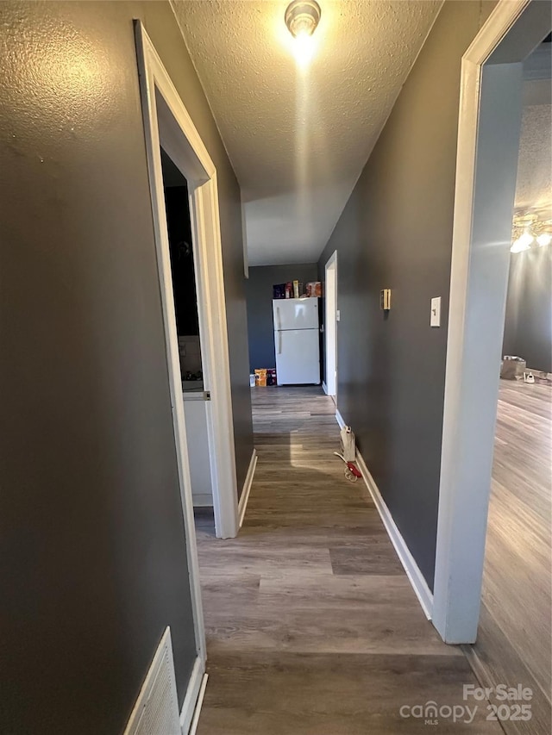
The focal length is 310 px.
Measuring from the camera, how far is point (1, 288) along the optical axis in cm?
42

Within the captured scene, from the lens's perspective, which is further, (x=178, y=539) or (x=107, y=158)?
(x=178, y=539)

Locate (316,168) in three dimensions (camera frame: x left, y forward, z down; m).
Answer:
(-0.29, 2.27, -1.45)

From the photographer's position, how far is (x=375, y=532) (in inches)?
75.7

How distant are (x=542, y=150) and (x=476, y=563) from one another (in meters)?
2.96

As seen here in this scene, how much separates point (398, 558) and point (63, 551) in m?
1.73

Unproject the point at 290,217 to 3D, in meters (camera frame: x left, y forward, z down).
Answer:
(-0.15, 3.38, -1.62)

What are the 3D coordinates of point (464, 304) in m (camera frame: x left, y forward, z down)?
(-0.63, 1.05, -0.21)

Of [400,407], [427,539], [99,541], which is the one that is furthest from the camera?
[400,407]

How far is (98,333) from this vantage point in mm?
632

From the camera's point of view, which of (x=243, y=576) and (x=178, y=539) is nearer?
(x=178, y=539)

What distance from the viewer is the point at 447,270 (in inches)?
45.7

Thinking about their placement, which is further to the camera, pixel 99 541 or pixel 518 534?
pixel 518 534

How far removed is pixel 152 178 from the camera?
0.90 m

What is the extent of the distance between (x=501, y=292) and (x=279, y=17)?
1.25 metres

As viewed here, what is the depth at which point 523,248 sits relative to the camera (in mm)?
5457

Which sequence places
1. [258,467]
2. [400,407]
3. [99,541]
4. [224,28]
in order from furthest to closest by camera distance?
[258,467] > [400,407] > [224,28] > [99,541]

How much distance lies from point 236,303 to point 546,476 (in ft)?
8.95

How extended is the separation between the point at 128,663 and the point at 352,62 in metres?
2.15

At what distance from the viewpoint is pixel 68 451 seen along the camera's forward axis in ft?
1.75

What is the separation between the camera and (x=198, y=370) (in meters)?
2.37

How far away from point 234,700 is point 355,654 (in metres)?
0.48

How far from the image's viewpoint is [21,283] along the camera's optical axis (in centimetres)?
45
